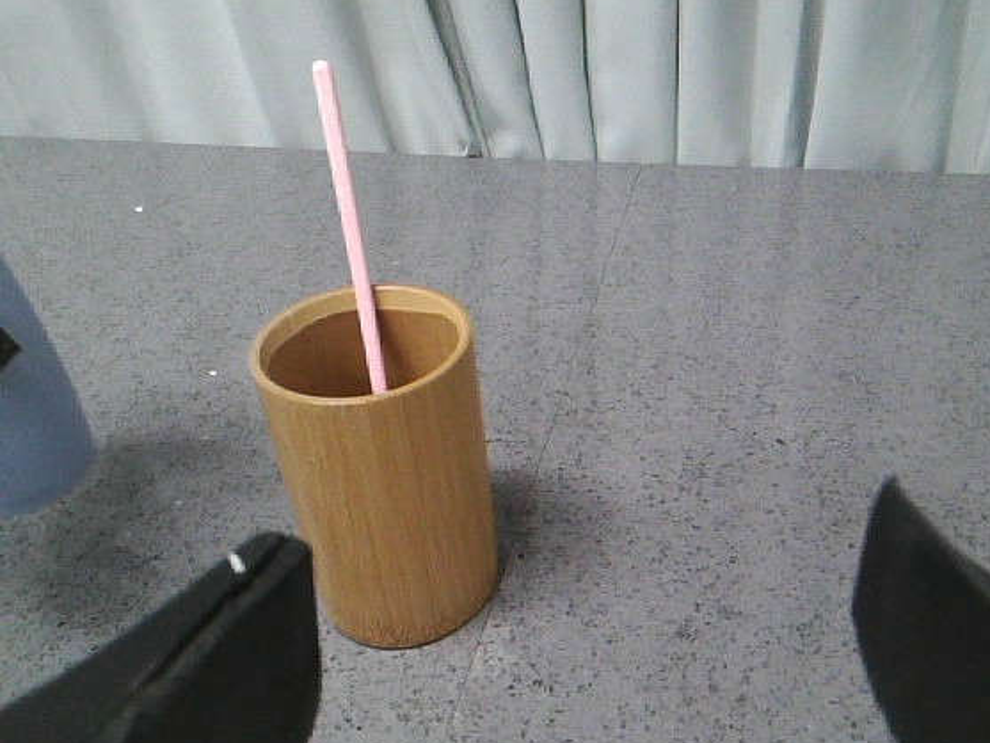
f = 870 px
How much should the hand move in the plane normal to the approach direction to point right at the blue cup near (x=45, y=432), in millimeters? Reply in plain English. The in-plane displacement from the gripper axis to the blue cup near (x=45, y=432) amounts to 221 millimeters left and 91 millimeters down.
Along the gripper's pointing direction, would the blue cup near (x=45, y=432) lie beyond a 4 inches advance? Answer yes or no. Yes.
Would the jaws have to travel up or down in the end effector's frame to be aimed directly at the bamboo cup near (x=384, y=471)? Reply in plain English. In the gripper frame, the vertical direction toward the bamboo cup near (x=384, y=471) is down.
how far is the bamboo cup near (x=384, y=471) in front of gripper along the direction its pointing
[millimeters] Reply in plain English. Only counting the approach direction, the bamboo cup near (x=384, y=471) is forward of the fingertip plane by 180 millimeters.
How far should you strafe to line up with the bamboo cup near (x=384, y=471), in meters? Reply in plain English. The left/right gap between the gripper fingers and the bamboo cup near (x=384, y=471) measures 0.068 meters left.
